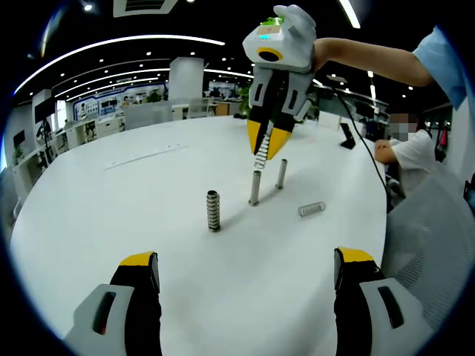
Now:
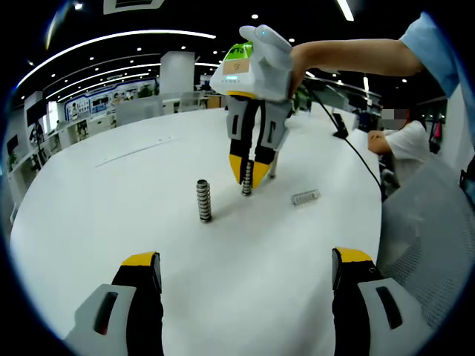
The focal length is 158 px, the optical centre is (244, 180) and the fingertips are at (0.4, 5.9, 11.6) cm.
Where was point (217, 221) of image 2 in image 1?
[224, 230]
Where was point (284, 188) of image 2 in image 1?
[291, 199]
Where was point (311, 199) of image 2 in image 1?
[318, 211]
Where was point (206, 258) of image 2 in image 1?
[212, 266]
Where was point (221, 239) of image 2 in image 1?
[227, 248]
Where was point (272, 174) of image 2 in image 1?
[280, 185]
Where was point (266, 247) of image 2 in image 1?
[271, 257]
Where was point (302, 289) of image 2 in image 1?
[304, 295]
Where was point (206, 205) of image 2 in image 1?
[215, 214]
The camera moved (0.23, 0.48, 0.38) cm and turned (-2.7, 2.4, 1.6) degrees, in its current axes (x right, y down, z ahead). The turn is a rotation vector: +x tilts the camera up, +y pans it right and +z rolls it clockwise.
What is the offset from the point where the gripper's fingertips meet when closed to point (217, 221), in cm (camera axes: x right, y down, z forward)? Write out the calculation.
In image 1: (224, 230)
Lens distortion: small
Without the rotation = (224, 230) rotated by (2.7, -2.4, -1.6) degrees = (219, 223)
Parallax in x = 219 - 217 = 2 px, too small to triangulate
Estimated depth ≈ 20.2 cm
Right of the camera ≈ -3.6 cm
Down from the camera ≈ 5.4 cm
From the fingertips = (right, down, depth) - fingertips = (-3.6, 5.4, 20.2) - (0.4, 5.9, 11.6) = (-4.0, -0.5, 8.6) cm
Between the fingers? no
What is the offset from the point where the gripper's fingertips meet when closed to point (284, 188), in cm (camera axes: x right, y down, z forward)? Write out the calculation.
In image 1: (291, 199)
Lens distortion: small
Without the rotation = (291, 199) rotated by (2.7, -2.4, -1.6) degrees = (284, 190)
Parallax in y = 190 - 188 = 2 px, too small to triangulate
Estimated depth ≈ 28.1 cm
Right of the camera ≈ 7.4 cm
Down from the camera ≈ 1.4 cm
From the fingertips = (right, down, depth) - fingertips = (7.4, 1.4, 28.1) - (0.4, 5.9, 11.6) = (7.0, -4.5, 16.5) cm
Between the fingers? no
